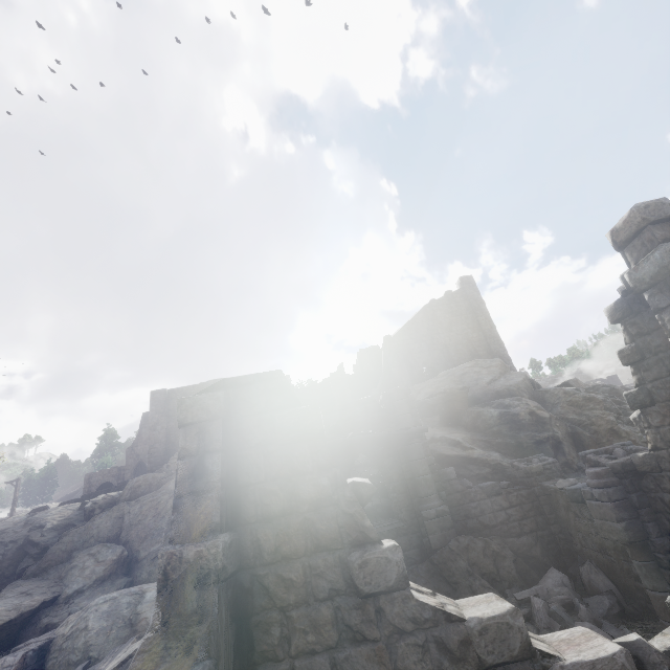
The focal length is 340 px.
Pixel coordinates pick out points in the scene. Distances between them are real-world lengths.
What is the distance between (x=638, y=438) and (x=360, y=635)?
23.2 metres

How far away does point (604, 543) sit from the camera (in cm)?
1023

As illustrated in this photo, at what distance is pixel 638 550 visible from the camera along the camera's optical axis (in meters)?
8.34

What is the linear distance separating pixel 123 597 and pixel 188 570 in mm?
13016

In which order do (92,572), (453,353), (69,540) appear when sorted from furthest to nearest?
(453,353)
(69,540)
(92,572)

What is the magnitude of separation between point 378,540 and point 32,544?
92.6 ft

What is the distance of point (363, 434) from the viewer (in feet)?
34.9

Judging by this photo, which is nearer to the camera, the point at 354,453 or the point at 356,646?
the point at 356,646

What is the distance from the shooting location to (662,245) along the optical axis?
5695mm

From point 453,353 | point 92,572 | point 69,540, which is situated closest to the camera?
point 92,572

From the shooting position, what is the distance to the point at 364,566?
411 centimetres

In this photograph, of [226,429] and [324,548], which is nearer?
[324,548]

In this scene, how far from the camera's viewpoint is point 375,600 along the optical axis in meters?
4.00

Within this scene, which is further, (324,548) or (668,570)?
(668,570)

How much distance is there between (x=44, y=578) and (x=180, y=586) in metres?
23.3

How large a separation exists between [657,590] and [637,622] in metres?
1.89

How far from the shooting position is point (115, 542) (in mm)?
18938

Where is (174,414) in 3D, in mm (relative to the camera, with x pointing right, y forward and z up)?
(-12854, 26797, -6322)

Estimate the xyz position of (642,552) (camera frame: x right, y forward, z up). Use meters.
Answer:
(7.60, 8.28, -5.37)

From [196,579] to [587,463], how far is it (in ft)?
35.5

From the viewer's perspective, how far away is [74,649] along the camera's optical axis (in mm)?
10781

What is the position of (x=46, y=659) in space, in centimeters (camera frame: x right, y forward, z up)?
(-962, 1117, -1081)

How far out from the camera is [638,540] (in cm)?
818
